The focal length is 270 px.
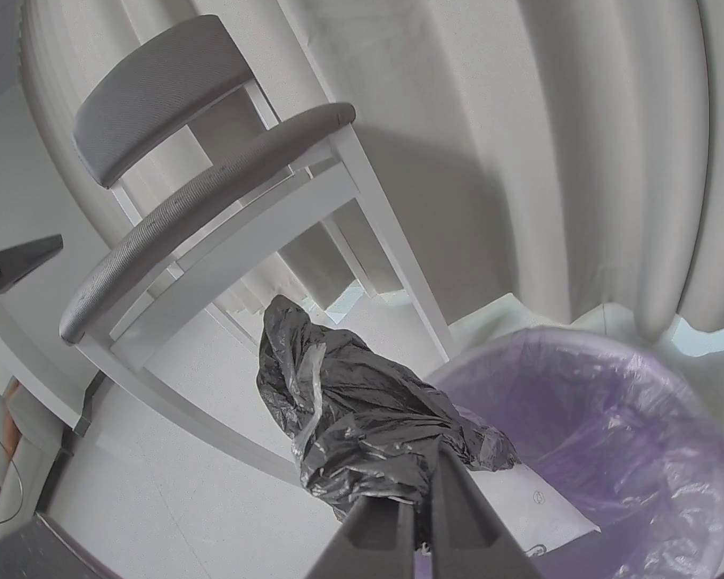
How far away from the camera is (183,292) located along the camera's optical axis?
0.803 feet

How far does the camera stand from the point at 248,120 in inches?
21.89

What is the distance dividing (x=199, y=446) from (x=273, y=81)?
2.925 ft

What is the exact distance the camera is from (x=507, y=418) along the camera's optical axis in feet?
0.634

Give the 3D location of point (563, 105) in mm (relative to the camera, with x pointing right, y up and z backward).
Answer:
(196, 195, -204)

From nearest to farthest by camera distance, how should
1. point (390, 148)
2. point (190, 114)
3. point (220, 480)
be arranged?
1. point (390, 148)
2. point (190, 114)
3. point (220, 480)

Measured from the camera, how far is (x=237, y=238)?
0.815 ft

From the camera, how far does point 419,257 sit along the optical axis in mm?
437

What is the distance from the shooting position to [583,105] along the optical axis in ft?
0.666

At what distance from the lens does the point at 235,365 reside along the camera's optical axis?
0.927 meters

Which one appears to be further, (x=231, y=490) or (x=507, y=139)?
(x=231, y=490)

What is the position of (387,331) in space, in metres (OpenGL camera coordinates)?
(0.058, -0.098, -0.645)

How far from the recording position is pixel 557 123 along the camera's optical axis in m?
0.214

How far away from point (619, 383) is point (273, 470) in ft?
1.484

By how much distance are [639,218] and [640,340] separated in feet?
0.674

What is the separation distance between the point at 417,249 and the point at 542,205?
7.85 inches

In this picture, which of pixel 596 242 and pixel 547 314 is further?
pixel 547 314

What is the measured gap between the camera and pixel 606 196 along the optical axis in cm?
25.5

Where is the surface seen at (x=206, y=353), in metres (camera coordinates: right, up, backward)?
(-0.695, -0.268, -1.150)

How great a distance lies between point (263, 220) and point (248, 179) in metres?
0.041

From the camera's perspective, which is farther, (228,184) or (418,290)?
(418,290)

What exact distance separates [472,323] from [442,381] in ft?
1.172

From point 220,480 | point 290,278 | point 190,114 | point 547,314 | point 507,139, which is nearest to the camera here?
point 507,139
